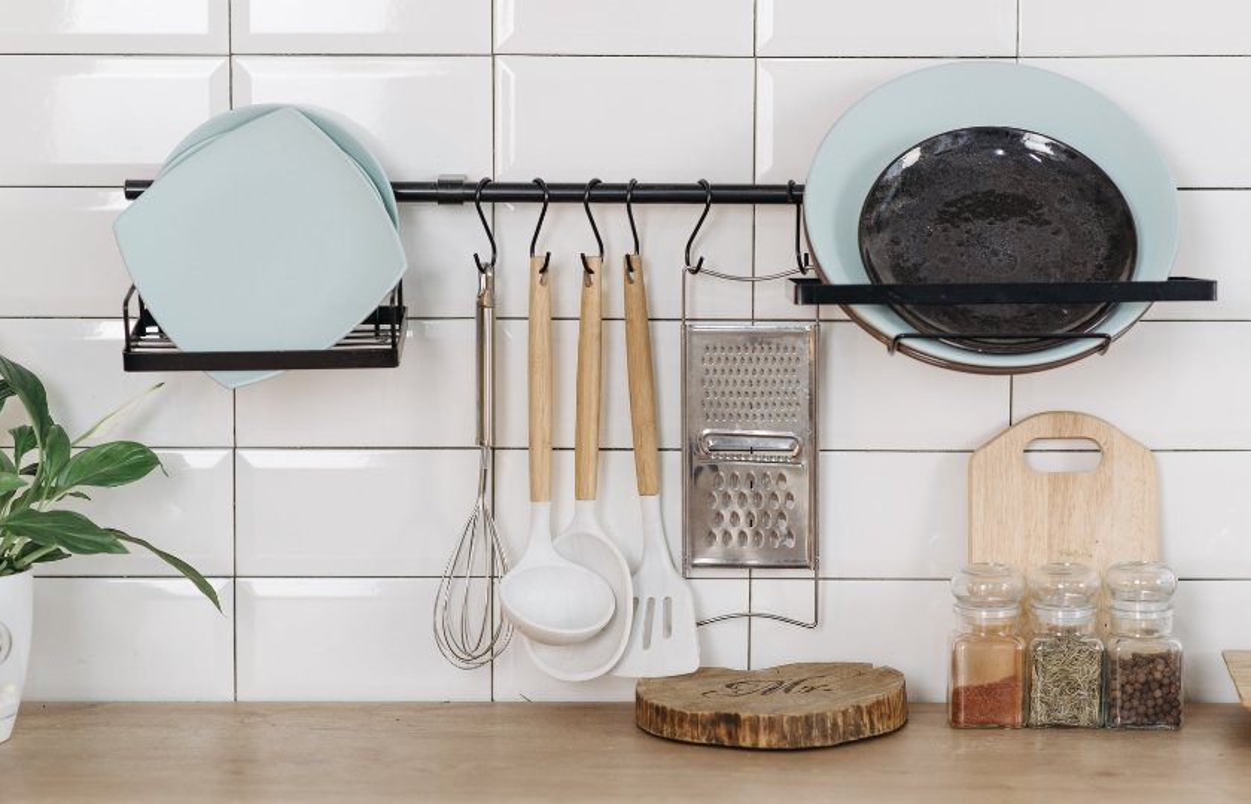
**Question:** What's the distance from my viewpoint to the mint green plate @ (971, 109) (meters)? No need to be exact.
**Answer:** about 1.5 metres

**Question:** Say the depth of the glass spice jar @ (1143, 648). (Unit: meters) No need to be exact.
**Answer:** about 1.5 metres

**Question:** the camera and pixel (609, 328) more than 2 metres apart? Return a boolean.
**Answer:** false

**Question:** What distance separates pixel (581, 405) from the camera (meters)? No need to be exact.
**Answer:** about 1.5 metres

**Question:** I want to know how far pixel (446, 39) is from the camera. (Unit: meters) No need to be exact.
**Answer:** about 1.5 metres

**Question:** How far does pixel (79, 210) lie from the point of view of this shot (meters)? No need to be exact.
**Answer:** about 1.5 metres

